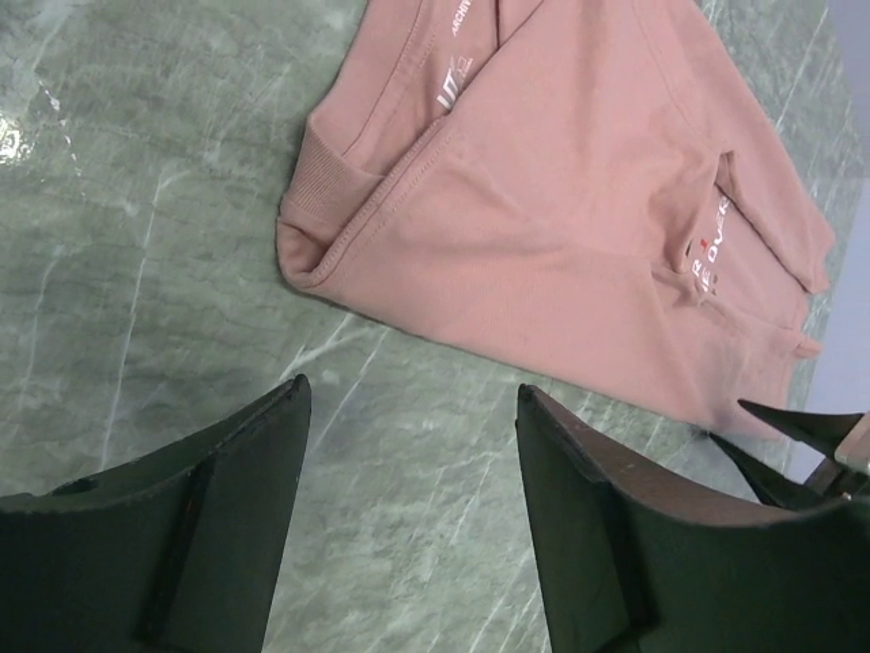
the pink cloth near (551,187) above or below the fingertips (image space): above
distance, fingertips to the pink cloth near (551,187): 167 millimeters
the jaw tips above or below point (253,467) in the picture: above
